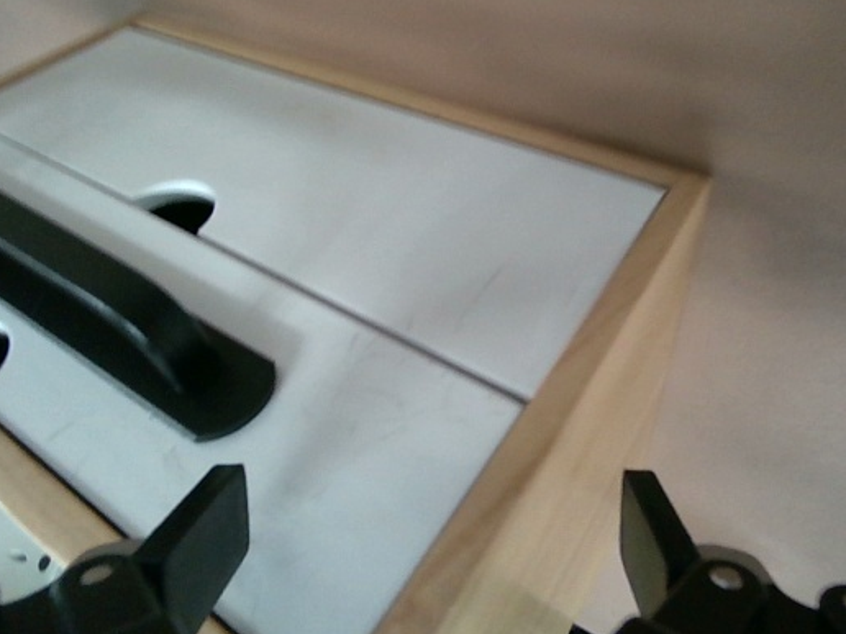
### The drawer at (476, 246): how far in front of the fingers, along the direction the hand points?
A) 3.9 inches
B) 1.4 inches
C) 0.8 inches
D) 2.3 inches
D

### What's the left-right separation from the fingertips to the drawer at (476, 246)?
right: 0.4 inches

